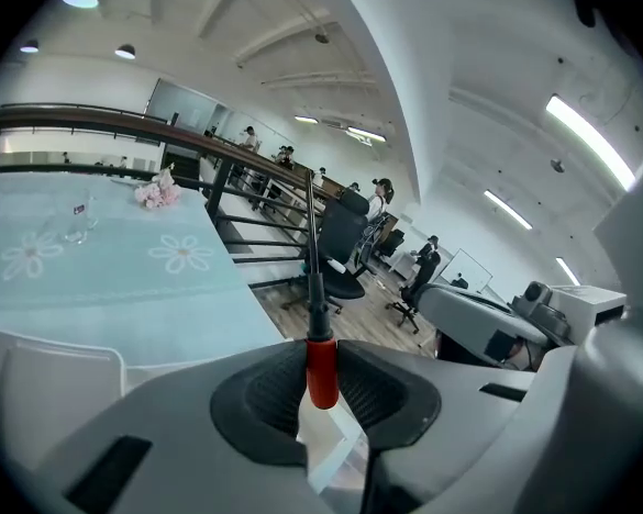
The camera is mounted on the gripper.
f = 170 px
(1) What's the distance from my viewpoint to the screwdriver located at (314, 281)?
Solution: 0.10 m
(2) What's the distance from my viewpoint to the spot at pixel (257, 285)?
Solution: 1.43 m
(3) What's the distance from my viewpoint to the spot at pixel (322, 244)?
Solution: 1.53 m
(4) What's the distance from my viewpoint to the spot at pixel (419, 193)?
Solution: 3.70 m
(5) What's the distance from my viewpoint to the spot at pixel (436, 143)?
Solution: 2.51 m
